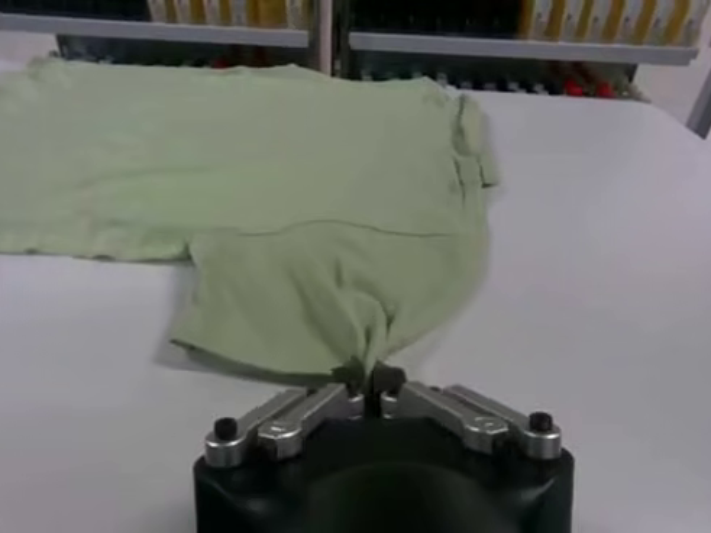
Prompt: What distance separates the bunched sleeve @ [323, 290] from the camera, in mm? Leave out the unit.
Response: 277

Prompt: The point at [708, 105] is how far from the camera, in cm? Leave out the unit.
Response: 110.0

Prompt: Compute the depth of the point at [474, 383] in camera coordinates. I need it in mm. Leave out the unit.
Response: 242

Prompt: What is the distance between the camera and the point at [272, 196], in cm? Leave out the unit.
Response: 38.2

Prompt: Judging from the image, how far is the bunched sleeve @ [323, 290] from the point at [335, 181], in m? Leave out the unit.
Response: 0.152

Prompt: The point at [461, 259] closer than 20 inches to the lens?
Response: Yes.

